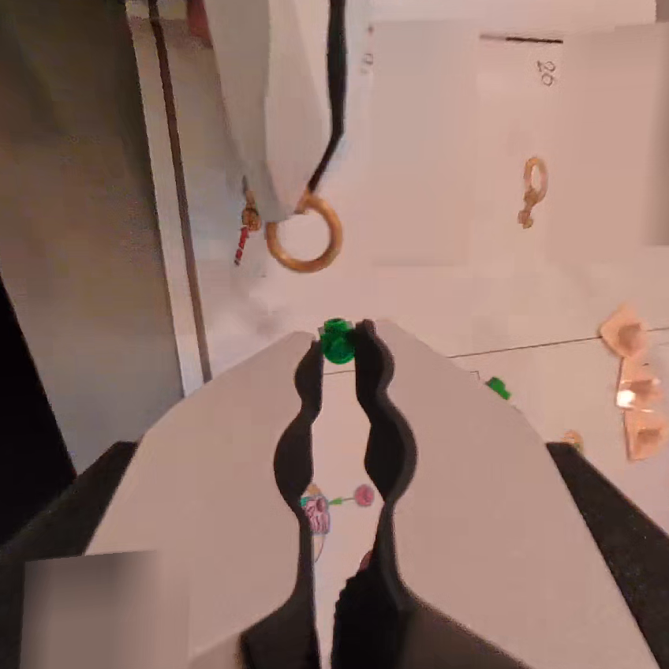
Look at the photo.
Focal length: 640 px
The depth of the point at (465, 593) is 69 millimeters.
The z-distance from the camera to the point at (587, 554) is 74 millimeters.
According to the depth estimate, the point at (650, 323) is 211 millimeters from the camera.
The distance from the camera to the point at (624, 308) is 207 millimeters.
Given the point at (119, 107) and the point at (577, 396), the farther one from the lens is the point at (577, 396).
